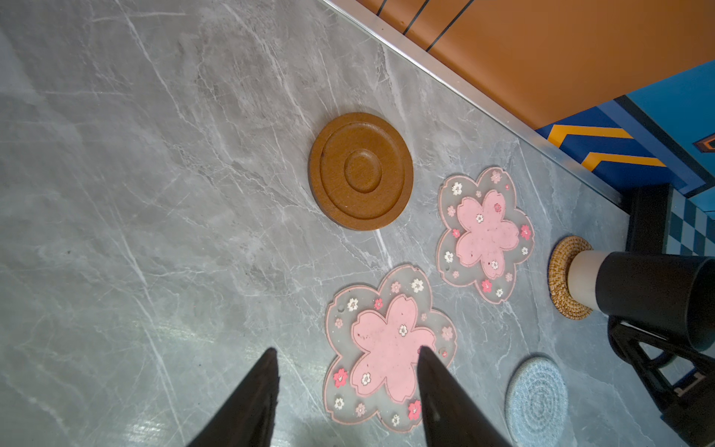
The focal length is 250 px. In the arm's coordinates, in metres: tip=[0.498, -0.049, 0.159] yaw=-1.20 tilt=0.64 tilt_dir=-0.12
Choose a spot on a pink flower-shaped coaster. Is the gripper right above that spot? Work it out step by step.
Pink flower-shaped coaster: pixel (381, 323)
Going straight down, the gripper lands at: (293, 293)
Offset right in the picture ≈ 0.088 m
Offset up in the picture ≈ -0.033 m
Picture right, in the arm's axes = (cos(yaw), sin(yaw)) = (cos(-1.20), sin(-1.20)) = (0.362, -0.932)
Picture up, in the arm's axes = (-sin(yaw), cos(yaw)) = (0.932, 0.362)
Move = offset right × picture right + offset up × picture up = 0.088 × (0.362, -0.932) + (-0.033) × (0.932, 0.362) = (0.001, -0.094) m
Goal = tip + move = (0.498, -0.049) + (0.001, -0.094) = (0.499, -0.143) m
Length of the move = √(0.001² + (-0.094)²) = 0.094 m
Lined up (within 0.02 m)? 0.094 ≥ 0.02, so no
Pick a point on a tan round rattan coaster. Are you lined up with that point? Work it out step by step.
Tan round rattan coaster: pixel (572, 244)
Going straight down, the gripper lands at: (293, 293)
Offset right in the picture ≈ 0.382 m
Offset up in the picture ≈ 0.040 m
Picture right, in the arm's axes = (cos(yaw), sin(yaw)) = (cos(-1.20), sin(-1.20)) = (0.362, -0.932)
Picture up, in the arm's axes = (-sin(yaw), cos(yaw)) = (0.932, 0.362)
Move = offset right × picture right + offset up × picture up = 0.382 × (0.362, -0.932) + 0.040 × (0.932, 0.362) = (0.176, -0.342) m
Goal = tip + move = (0.498, -0.049) + (0.176, -0.342) = (0.674, -0.391) m
Length of the move = √(0.176² + (-0.342)²) = 0.385 m
Lined up (within 0.02 m)? 0.385 ≥ 0.02, so no
